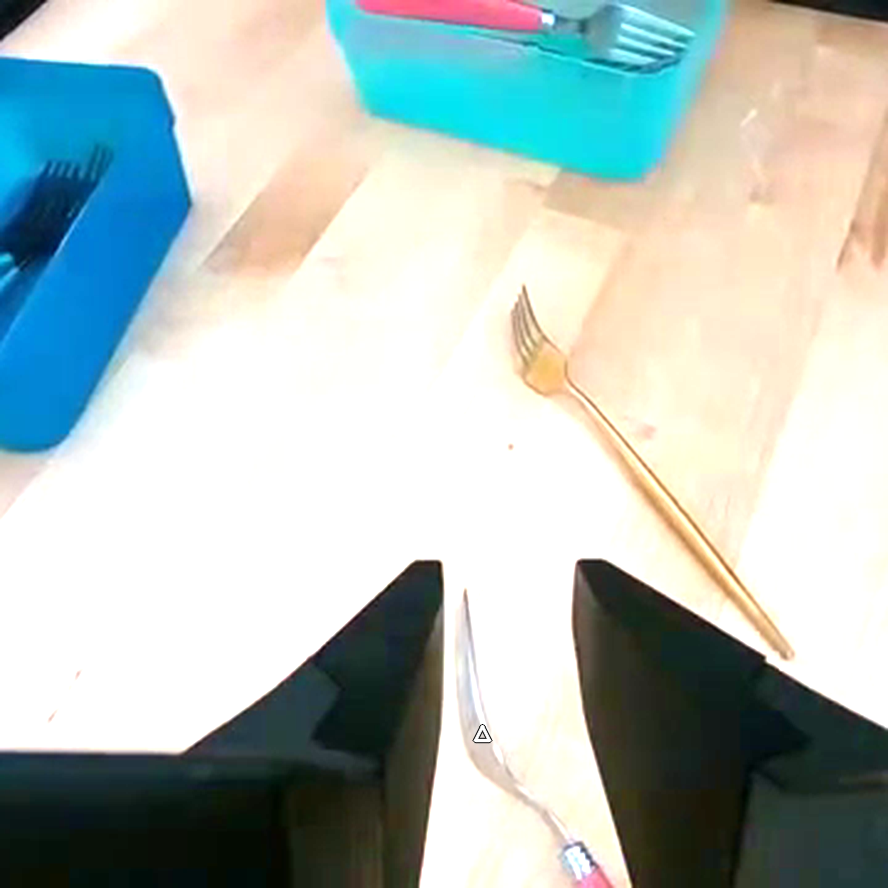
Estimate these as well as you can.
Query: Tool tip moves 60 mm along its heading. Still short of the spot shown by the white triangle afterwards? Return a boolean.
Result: true
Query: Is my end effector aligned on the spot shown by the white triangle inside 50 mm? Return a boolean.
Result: false
